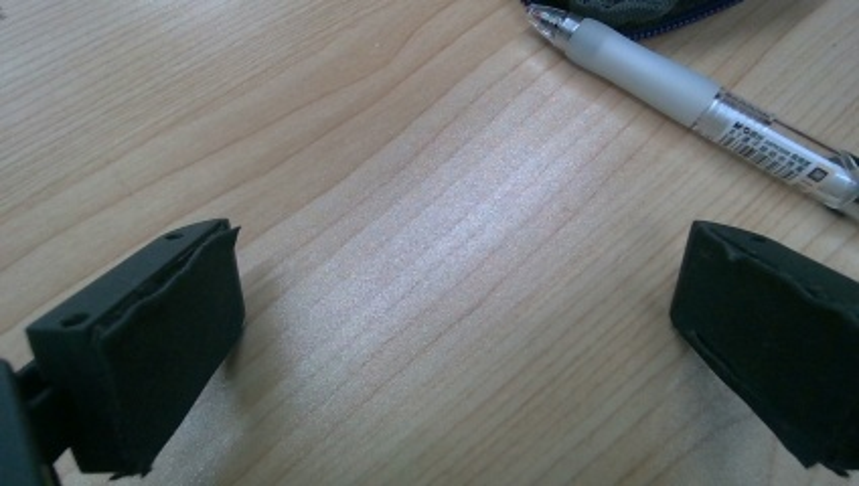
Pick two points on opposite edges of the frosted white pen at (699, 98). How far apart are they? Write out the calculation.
Physical size: about 1.2 cm
Opposite edges: (686, 124), (710, 80)
Apparent size = sqrt((710 - 686)^2 + (124 - 80)^2) = 50 px
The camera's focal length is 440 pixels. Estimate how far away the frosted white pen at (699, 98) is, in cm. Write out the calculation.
Distance = focal length * physical size / apparent size = 440 * 1.2 / 50 = 10.6 cm
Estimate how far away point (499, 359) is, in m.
0.095
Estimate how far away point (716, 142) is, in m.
0.114
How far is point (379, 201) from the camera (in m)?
0.109
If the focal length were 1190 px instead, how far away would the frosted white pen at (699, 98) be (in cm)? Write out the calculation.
Distance = focal length * physical size / apparent size = 1190 * 1.2 / 50 = 28.6 cm
